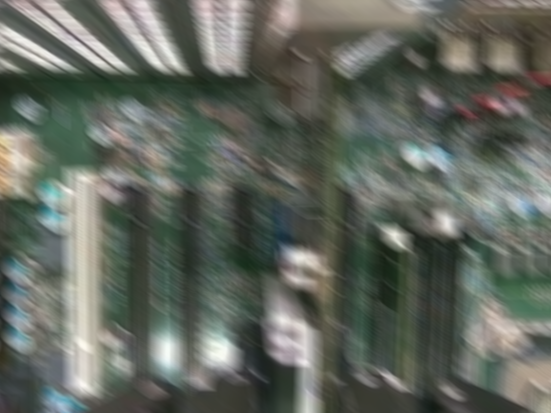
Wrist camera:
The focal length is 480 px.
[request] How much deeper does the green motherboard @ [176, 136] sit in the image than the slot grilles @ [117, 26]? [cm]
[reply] The extra depth of the green motherboard @ [176, 136] over the slot grilles @ [117, 26] is 7.4 cm.
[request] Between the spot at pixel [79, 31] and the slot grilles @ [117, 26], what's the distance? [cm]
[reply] The vector from the spot at pixel [79, 31] to the slot grilles @ [117, 26] has a length of 1.2 cm.
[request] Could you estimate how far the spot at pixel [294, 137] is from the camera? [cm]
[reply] The depth of the spot at pixel [294, 137] is 19.7 cm.
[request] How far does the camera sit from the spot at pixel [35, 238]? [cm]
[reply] The estimated depth of the spot at pixel [35, 238] from the camera is 19.1 cm.
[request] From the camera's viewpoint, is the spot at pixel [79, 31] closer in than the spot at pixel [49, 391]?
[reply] Yes
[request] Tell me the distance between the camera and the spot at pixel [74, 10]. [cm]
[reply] Seen from the camera, the spot at pixel [74, 10] lies at a depth of 10.4 cm.
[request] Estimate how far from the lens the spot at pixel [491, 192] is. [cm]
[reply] Measured from the camera, the spot at pixel [491, 192] is 20.6 cm away.
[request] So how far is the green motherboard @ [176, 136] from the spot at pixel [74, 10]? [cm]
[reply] The distance of the green motherboard @ [176, 136] from the spot at pixel [74, 10] is about 9.0 cm.
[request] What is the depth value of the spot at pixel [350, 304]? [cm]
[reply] The distance from the camera to the spot at pixel [350, 304] comes out to 20.0 cm.
